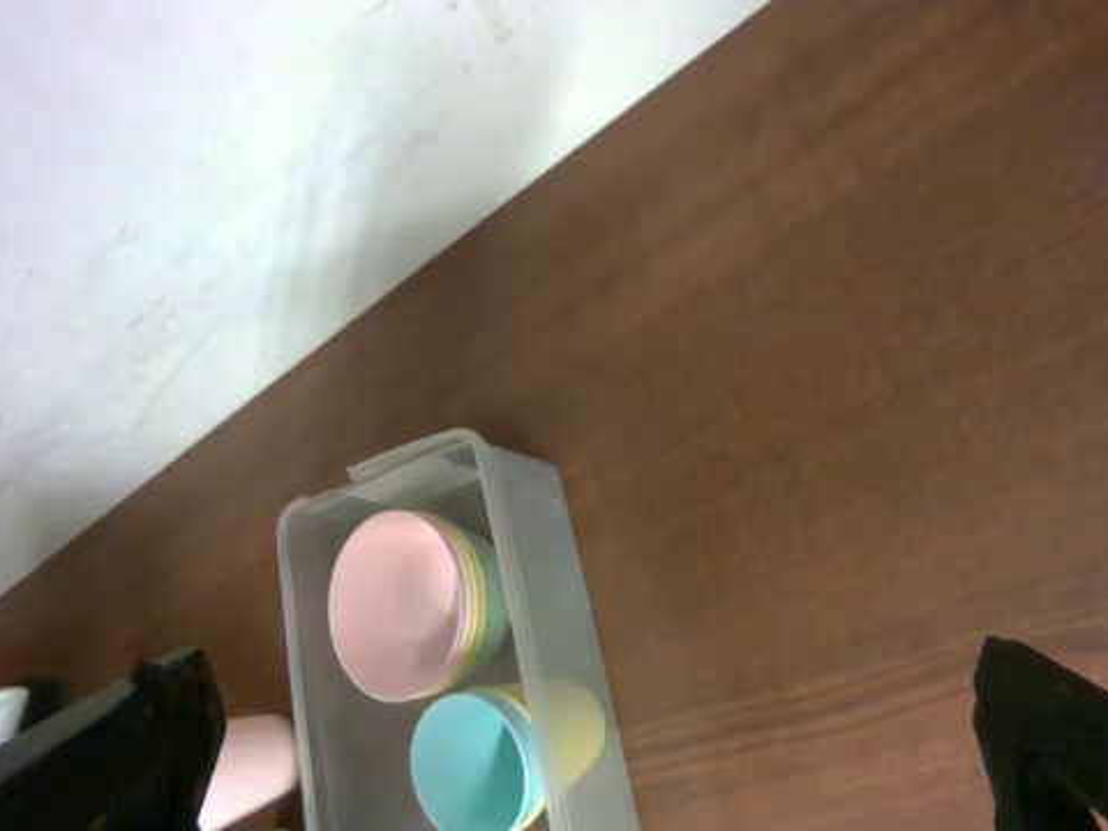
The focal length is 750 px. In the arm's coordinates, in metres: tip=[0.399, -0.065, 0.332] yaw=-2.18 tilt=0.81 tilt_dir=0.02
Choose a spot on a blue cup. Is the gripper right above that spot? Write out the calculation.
Blue cup: at (476, 762)
Where the gripper would land: (933, 599)
Offset right in the image ≈ -0.218 m
Offset up in the image ≈ -0.088 m
Image right, in the arm's axes = (cos(yaw), sin(yaw)) = (cos(-2.18), sin(-2.18)) = (-0.572, -0.820)
Image up, in the arm's axes = (-sin(yaw), cos(yaw)) = (0.820, -0.572)
Move = offset right · image right + offset up · image up = -0.218 · (-0.572, -0.820) + (-0.088) · (0.820, -0.572) = (0.053, 0.229) m
Target = tip + move = (0.399, -0.065) + (0.053, 0.229) = (0.452, 0.164) m
Distance to move = √(0.053² + 0.229²) = 0.235 m
Lined up (within 0.02 m)? 0.235 ≥ 0.02, so no
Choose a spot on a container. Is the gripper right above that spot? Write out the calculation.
Container: at (451, 474)
Where the gripper would land: (933, 599)
Offset right in the image ≈ -0.278 m
Offset up in the image ≈ 0.074 m
Image right, in the arm's axes = (cos(yaw), sin(yaw)) = (cos(-2.18), sin(-2.18)) = (-0.572, -0.820)
Image up, in the arm's axes = (-sin(yaw), cos(yaw)) = (0.820, -0.572)
Move = offset right · image right + offset up · image up = -0.278 · (-0.572, -0.820) + 0.074 · (0.820, -0.572) = (0.220, 0.186) m
Target = tip + move = (0.399, -0.065) + (0.220, 0.186) = (0.619, 0.121) m
Distance to move = √(0.220² + 0.186²) = 0.288 m
Lined up (within 0.02 m)? 0.288 ≥ 0.02, so no
